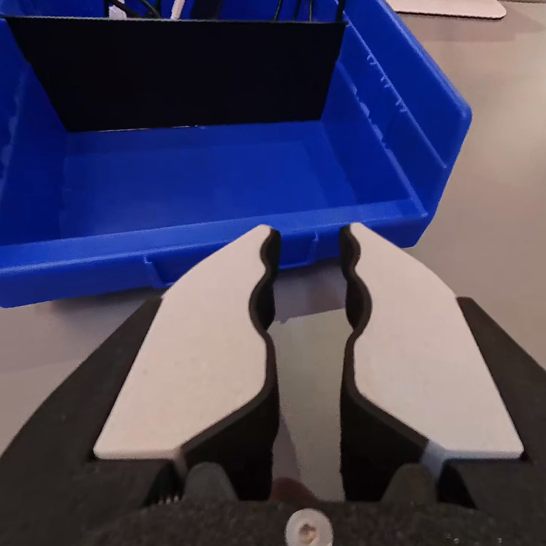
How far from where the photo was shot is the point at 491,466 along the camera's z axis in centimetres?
5.8

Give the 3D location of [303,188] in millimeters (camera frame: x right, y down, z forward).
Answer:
(24, -59, 270)

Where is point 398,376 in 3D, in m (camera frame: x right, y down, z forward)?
(0.024, 0.019, 0.073)

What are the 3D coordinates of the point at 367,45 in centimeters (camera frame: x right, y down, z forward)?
(6.0, -14.1, 23.3)

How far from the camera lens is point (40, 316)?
21.3 centimetres

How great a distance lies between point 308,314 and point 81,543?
0.568ft

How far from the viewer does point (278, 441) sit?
0.183m

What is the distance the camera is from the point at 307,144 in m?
0.295

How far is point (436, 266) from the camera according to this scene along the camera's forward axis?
0.794 ft

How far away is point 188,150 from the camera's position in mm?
284

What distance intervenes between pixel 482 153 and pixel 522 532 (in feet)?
1.066

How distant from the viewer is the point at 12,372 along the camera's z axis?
19.8cm

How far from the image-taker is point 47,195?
235 millimetres

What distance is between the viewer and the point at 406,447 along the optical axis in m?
0.064
